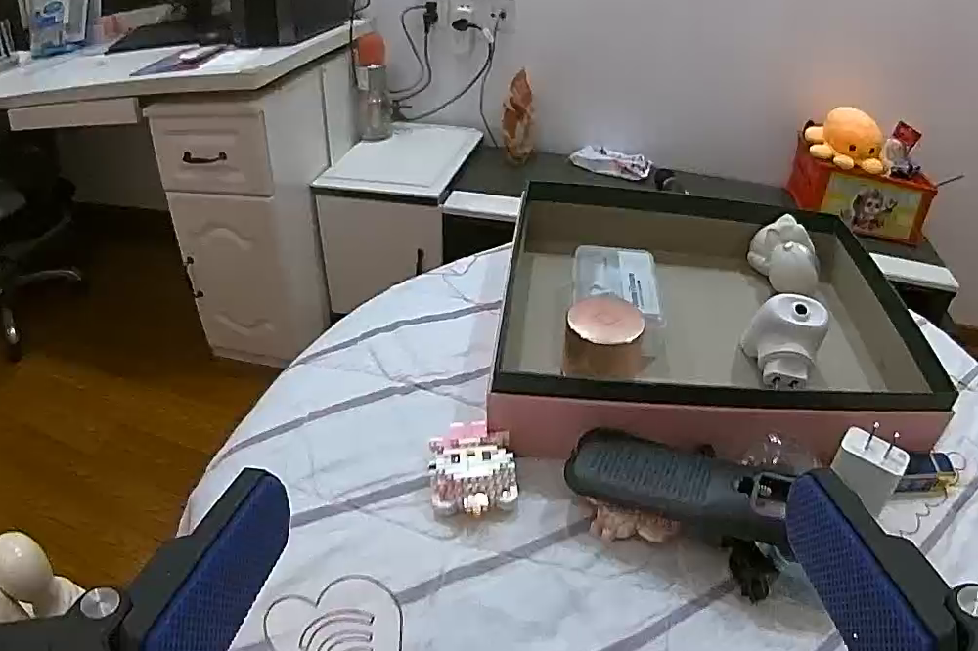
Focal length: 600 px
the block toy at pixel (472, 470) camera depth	28.6 centimetres
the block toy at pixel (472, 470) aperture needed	4.2 centimetres
